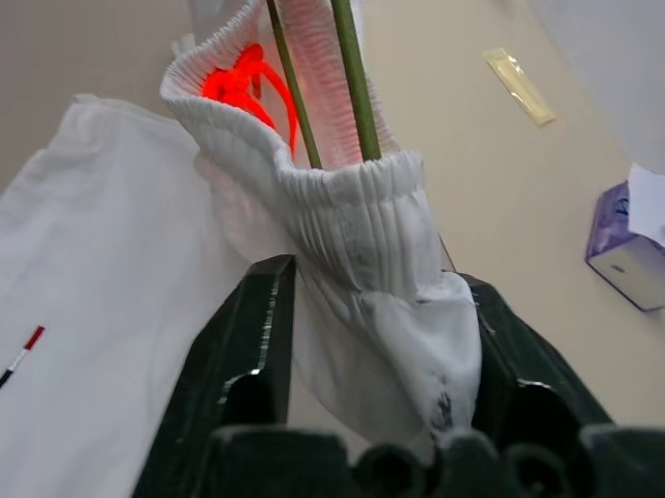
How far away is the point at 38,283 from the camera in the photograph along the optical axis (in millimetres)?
232

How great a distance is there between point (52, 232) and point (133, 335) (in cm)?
8.1

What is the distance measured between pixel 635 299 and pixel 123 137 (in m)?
0.523

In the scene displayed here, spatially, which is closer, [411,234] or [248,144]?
[411,234]

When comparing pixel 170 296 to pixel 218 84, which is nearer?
pixel 218 84

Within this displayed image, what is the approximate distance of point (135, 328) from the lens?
0.786ft

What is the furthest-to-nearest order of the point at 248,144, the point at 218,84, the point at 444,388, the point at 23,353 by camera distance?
1. the point at 23,353
2. the point at 218,84
3. the point at 248,144
4. the point at 444,388

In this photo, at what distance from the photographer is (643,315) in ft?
1.565

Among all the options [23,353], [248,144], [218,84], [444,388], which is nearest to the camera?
[444,388]

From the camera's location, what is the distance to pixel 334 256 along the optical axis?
0.073 meters

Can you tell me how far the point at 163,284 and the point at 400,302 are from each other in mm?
221

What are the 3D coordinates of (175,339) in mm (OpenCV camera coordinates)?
(-91, 55, 244)

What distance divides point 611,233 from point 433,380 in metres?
0.462

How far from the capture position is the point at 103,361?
226 mm

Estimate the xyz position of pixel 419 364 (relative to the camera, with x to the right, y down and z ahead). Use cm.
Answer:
(1.4, 1.8, 6.3)

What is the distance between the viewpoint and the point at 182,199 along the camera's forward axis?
0.284m

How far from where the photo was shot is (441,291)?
0.219 ft

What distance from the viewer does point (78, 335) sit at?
227 mm

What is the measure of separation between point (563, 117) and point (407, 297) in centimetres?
66.7

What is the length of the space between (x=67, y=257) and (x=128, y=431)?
0.355 feet

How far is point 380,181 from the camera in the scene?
64 millimetres

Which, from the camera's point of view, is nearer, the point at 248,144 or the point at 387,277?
the point at 387,277

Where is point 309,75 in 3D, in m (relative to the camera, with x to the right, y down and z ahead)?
(-0.006, -0.057, 0.134)
